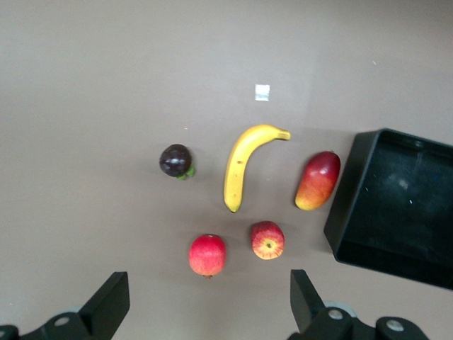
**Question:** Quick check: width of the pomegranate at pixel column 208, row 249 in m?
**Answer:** 0.071 meters

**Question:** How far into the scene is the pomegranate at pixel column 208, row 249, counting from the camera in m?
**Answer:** 0.522 meters

